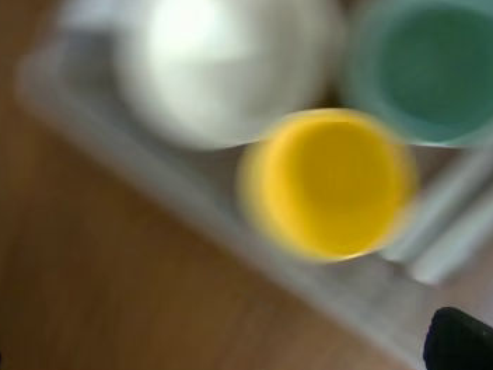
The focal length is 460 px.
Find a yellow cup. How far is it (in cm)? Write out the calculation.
Location: (328, 174)
Edges: (264, 140), (398, 229)
Size in pixels = √((398 - 264)² + (229 - 140)²) = 161 px
True size ≈ 8.0 cm
Distance = focal length · true size / size in pixels = 460 · 8.0 / 161 = 22.9 cm
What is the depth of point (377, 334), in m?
0.336
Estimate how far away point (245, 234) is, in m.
0.361
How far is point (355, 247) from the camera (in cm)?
23.1
